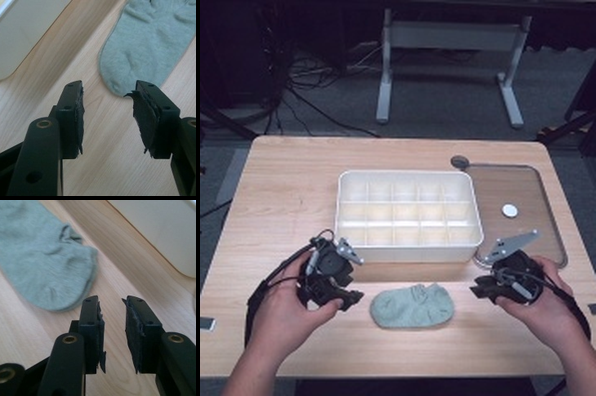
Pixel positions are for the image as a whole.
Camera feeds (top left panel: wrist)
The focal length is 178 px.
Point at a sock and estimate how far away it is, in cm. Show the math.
Position in the image: (152, 37)
Edges: (115, 22), (180, 57)
Size in the image = √((180 − 115)² + (57 − 22)²) = 74 px
Physical size ≈ 8.1 cm
Depth = focal length × physical size ÷ size in the image = 178 × 8.1 ÷ 74 = 19.5 cm
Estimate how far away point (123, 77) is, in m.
0.18
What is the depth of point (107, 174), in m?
0.18
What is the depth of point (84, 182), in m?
0.18
